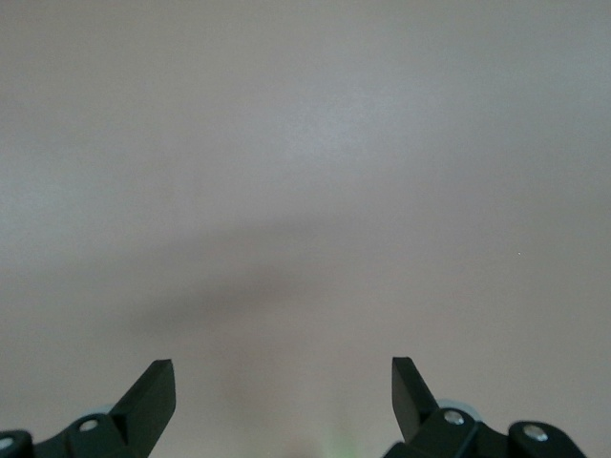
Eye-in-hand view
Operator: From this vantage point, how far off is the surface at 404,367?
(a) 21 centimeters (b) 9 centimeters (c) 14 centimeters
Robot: c
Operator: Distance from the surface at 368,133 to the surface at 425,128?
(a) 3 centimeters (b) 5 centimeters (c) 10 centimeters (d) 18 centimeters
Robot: c
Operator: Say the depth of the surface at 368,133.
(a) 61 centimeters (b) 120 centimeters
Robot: a
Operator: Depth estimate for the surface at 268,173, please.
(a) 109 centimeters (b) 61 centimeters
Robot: b
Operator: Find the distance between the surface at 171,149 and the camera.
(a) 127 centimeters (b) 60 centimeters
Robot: b
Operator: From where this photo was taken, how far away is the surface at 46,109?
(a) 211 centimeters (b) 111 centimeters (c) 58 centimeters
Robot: c
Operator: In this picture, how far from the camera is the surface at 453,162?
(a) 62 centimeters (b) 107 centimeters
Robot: a
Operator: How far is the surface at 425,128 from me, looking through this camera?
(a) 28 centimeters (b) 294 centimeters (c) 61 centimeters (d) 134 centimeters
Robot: c
